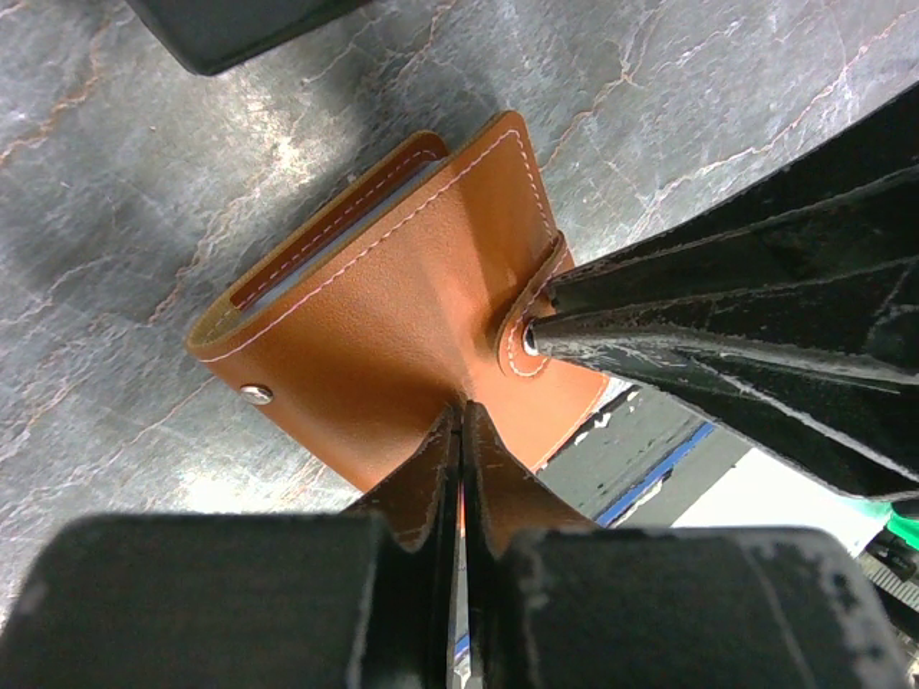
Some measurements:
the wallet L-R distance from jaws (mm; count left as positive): 15
